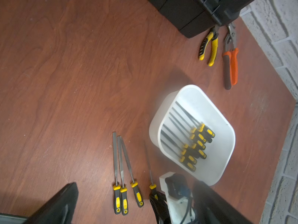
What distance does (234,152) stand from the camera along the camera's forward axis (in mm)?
503

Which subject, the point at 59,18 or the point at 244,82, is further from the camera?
the point at 244,82

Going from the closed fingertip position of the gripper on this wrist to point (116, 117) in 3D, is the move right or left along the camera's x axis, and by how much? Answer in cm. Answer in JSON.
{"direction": "left", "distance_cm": 6.6}

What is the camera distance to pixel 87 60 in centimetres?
24.7

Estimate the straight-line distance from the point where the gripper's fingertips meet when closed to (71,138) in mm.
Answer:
207

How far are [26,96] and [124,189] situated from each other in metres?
0.267

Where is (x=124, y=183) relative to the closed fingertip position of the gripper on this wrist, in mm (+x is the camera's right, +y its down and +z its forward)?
(-52, 112, 204)

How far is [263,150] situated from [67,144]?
2.508 feet

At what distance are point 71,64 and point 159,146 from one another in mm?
234

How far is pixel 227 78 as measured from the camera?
43.6 centimetres

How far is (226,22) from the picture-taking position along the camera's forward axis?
10.98 inches

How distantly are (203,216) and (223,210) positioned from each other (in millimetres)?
24

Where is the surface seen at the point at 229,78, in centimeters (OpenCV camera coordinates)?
(25.4, -10.0, 43.3)

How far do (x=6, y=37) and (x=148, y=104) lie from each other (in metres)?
0.287

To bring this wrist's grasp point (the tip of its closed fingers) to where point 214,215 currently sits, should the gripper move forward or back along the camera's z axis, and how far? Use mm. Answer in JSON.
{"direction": "back", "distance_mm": 18}

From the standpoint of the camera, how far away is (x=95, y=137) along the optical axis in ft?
0.852

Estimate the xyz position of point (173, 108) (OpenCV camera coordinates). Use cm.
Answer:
(6.5, -0.8, 35.3)

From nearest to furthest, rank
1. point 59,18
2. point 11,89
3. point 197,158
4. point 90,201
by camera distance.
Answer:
point 11,89, point 59,18, point 90,201, point 197,158

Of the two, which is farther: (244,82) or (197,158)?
(244,82)

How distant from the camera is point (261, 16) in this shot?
482mm

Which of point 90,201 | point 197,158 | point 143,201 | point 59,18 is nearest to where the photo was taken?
point 59,18

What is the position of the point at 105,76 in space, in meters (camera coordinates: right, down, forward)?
(-0.096, -0.072, 0.266)

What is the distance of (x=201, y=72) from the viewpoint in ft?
1.319

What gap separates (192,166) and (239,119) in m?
0.276

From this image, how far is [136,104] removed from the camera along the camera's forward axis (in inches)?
11.93

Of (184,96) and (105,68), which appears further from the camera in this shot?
(184,96)

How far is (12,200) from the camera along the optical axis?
0.195 meters
